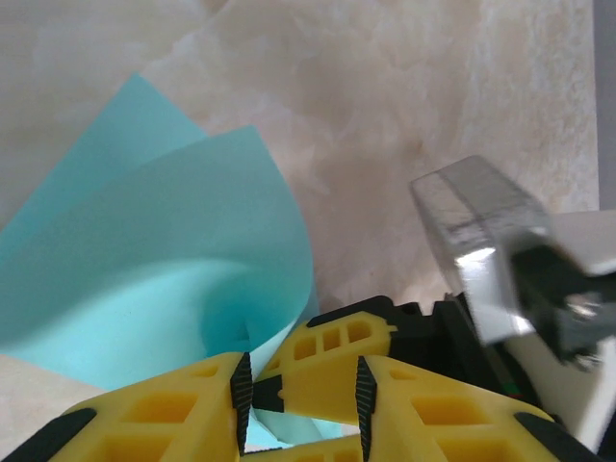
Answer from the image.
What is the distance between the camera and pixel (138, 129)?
roughly 130 millimeters
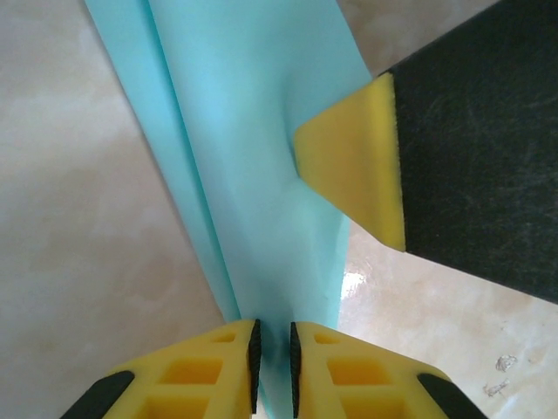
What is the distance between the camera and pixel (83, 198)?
roughly 86 millimeters
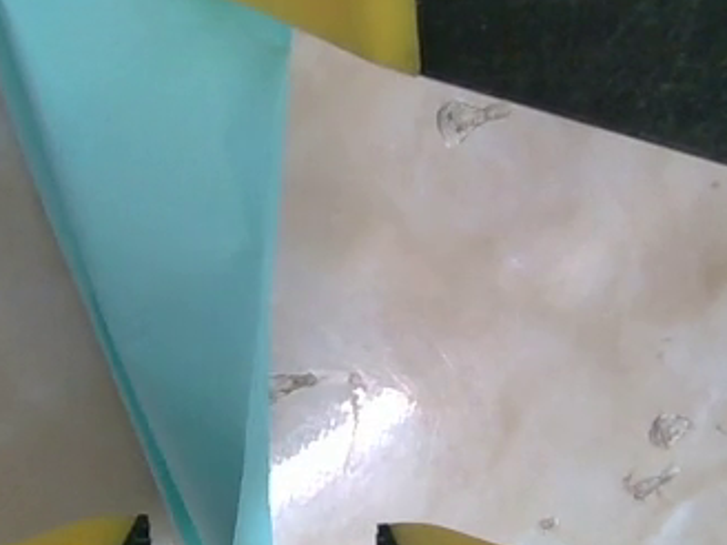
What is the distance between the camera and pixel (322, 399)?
roughly 132 millimeters
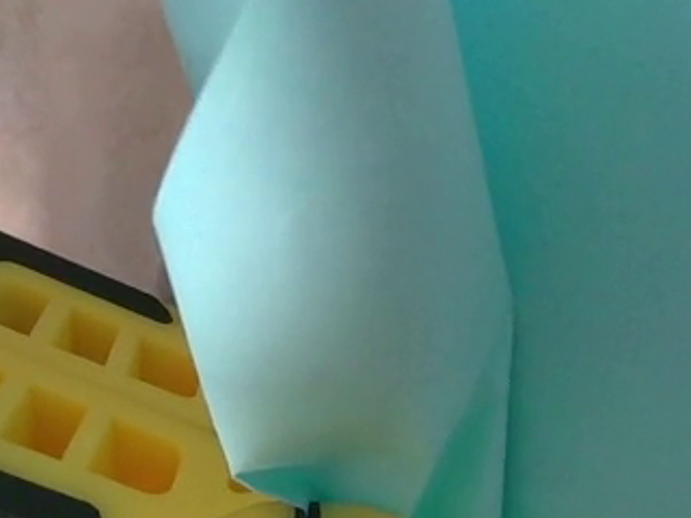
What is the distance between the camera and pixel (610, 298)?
roughly 89 millimeters
